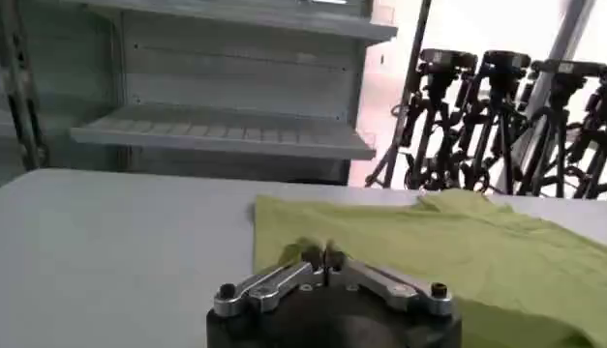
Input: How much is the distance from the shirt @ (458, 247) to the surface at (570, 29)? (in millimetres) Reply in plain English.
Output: The direct distance between the shirt @ (458, 247) and the surface at (570, 29) works out to 1745 mm.
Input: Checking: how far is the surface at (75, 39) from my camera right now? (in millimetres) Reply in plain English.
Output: Measured from the camera, the surface at (75, 39) is 1028 mm away.
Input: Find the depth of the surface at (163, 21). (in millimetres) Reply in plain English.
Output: The surface at (163, 21) has a depth from the camera of 1135 mm.
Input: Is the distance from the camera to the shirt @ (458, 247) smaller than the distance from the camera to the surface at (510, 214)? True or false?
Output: true
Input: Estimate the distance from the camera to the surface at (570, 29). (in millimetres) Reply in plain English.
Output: Relative to the camera, the surface at (570, 29) sits at a depth of 1540 mm.
